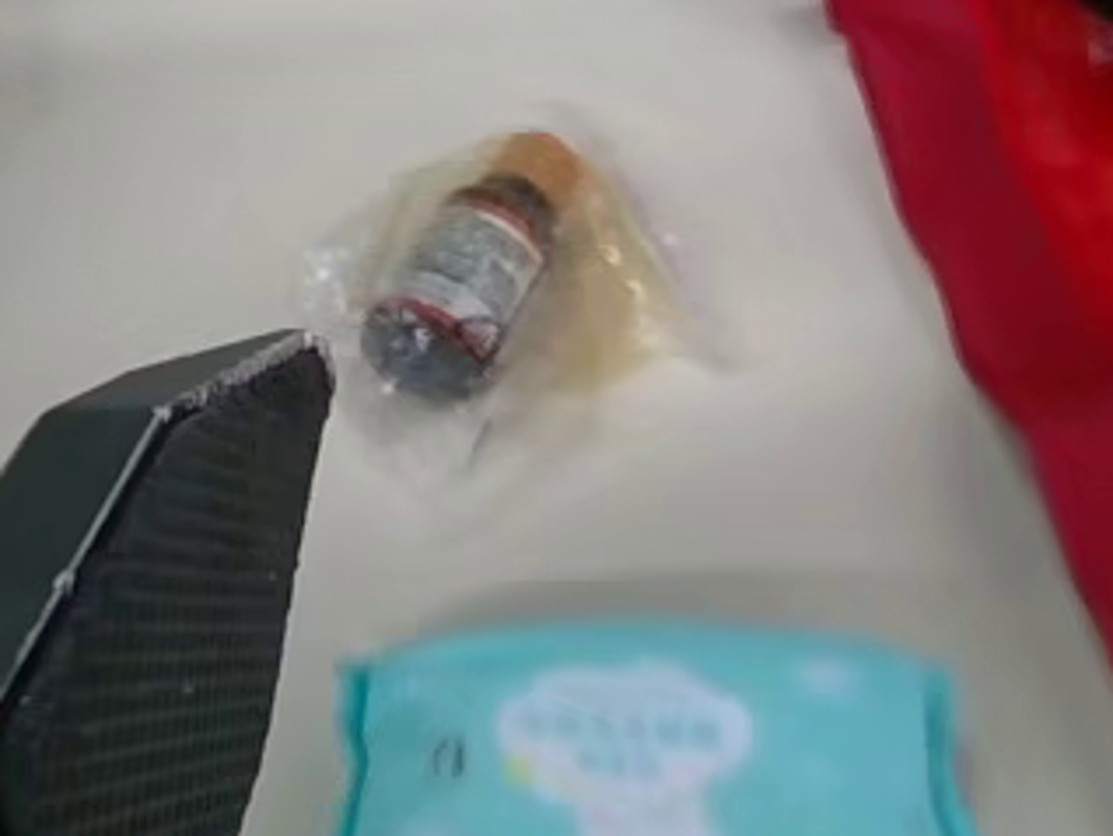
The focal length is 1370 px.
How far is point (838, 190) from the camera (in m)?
0.30
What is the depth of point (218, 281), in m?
0.29
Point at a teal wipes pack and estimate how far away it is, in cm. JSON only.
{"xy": [607, 792], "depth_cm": 20.4}
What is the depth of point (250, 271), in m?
0.29
